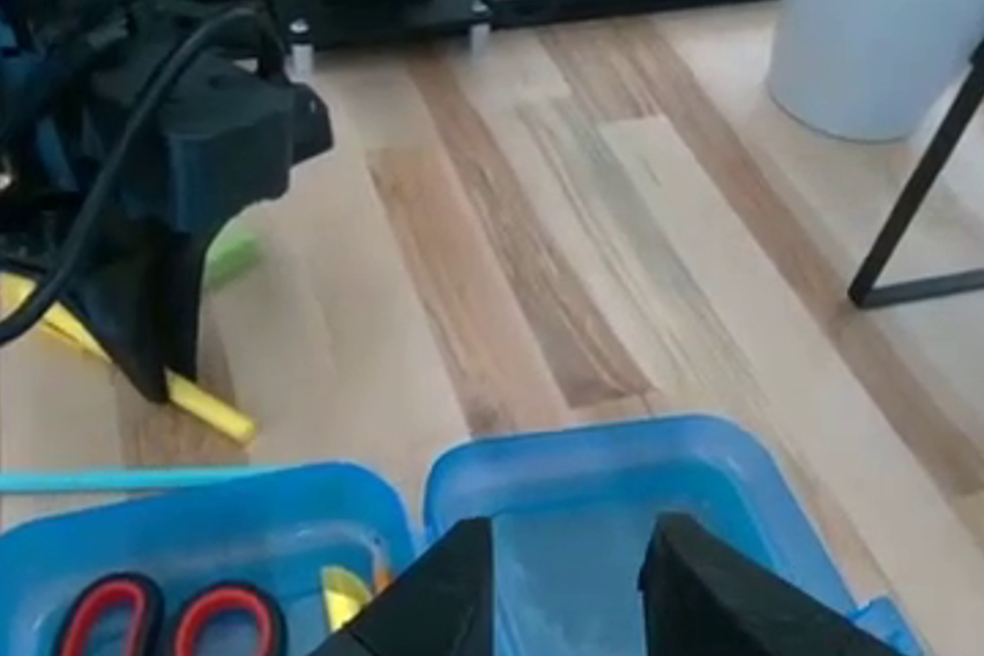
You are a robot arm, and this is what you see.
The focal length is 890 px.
To be in line with the lid near column 613, row 498, the fingertips should slide 39 mm right.
The remaining forward travel before the fingers are even with the lid near column 613, row 498 is 212 mm.
